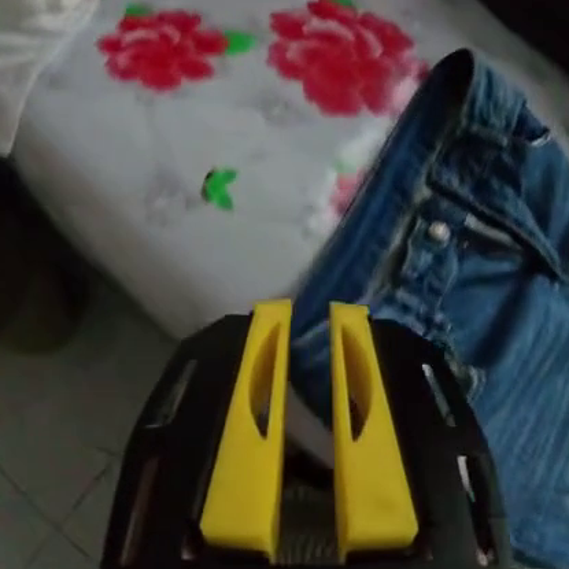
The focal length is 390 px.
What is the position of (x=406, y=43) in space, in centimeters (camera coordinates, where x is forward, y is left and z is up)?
(41.4, -14.6, 30.5)

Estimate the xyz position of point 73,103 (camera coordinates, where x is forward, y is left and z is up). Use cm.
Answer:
(29.9, 19.2, 16.2)

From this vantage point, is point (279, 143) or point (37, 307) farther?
point (37, 307)

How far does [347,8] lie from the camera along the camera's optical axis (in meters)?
0.411

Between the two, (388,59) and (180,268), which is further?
(388,59)

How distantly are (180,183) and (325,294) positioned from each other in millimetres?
144

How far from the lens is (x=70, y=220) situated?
30.8 centimetres

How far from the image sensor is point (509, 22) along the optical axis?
501 millimetres

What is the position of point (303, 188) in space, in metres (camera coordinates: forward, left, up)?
(0.319, -0.015, 0.081)

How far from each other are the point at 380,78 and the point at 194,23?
211 mm

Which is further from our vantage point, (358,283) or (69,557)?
(69,557)

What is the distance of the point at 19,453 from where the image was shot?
3.036 ft

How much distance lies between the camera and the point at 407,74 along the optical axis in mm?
395

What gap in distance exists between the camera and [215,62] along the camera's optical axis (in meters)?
0.345

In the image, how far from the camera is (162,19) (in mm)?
351

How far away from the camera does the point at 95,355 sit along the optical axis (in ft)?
3.466

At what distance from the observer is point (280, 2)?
1.287 ft

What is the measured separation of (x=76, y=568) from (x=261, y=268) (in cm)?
118.9

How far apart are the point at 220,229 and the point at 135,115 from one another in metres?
0.134

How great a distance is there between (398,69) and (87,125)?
0.334 metres

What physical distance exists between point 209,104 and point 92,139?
0.107m

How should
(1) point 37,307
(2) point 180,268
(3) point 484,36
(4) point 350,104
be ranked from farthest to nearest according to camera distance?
(1) point 37,307 → (3) point 484,36 → (4) point 350,104 → (2) point 180,268

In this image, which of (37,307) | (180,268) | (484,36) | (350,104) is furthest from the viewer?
(37,307)
